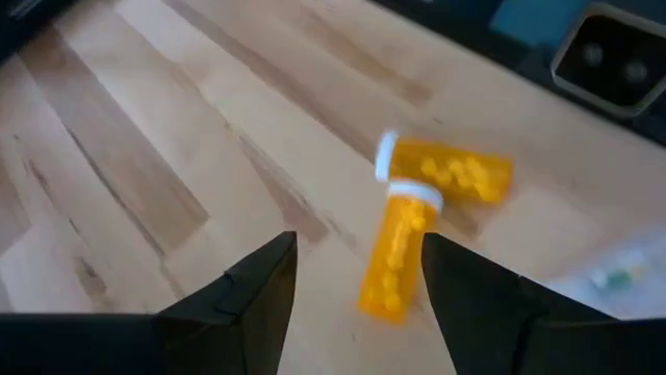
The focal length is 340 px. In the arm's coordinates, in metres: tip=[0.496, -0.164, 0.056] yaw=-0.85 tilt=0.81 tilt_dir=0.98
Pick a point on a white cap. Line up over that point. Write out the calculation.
White cap: pixel (410, 188)
Going straight down, the gripper lands at: (386, 276)
Gap right in the picture ≈ 0.015 m
Gap up in the picture ≈ 0.039 m
Picture right, in the arm's axes = (cos(yaw), sin(yaw)) = (cos(-0.85), sin(-0.85)) = (0.660, -0.751)
Picture up, in the arm's axes = (-sin(yaw), cos(yaw)) = (0.751, 0.660)
Move = gap right × picture right + gap up × picture up = 0.015 × (0.660, -0.751) + 0.039 × (0.751, 0.660) = (0.039, 0.014) m
Target = tip + move = (0.496, -0.164) + (0.039, 0.014) = (0.535, -0.150) m
Length of the move = √(0.039² + 0.014²) = 0.041 m
Lined up before the move (within 0.02 m)? 0.041 ≥ 0.02, so no
